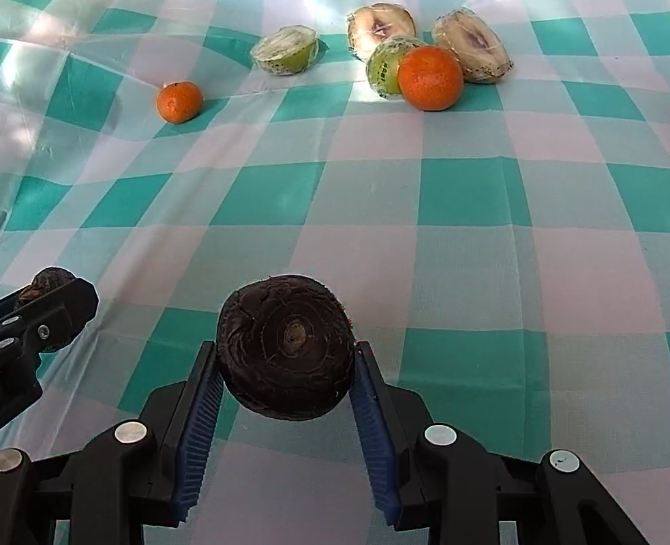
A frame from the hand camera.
Say which is more distant from the camera: the spot at column 517, row 141 or the spot at column 437, row 320.
the spot at column 517, row 141
Compared with the spot at column 457, row 42, is the spot at column 427, row 249 farther from the camera?
no
What is the distance between the camera and the spot at column 508, row 112 (cm)?
about 25.1 cm
